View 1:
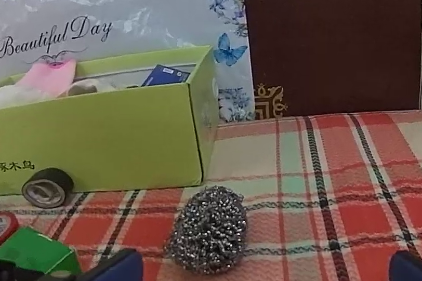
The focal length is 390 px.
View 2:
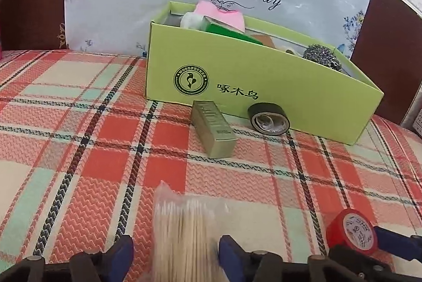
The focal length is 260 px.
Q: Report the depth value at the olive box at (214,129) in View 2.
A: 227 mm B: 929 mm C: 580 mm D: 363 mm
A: A
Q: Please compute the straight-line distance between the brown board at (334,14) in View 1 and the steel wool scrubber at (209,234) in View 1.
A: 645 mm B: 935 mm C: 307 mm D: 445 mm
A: C
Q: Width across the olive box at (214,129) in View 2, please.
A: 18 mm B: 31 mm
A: B
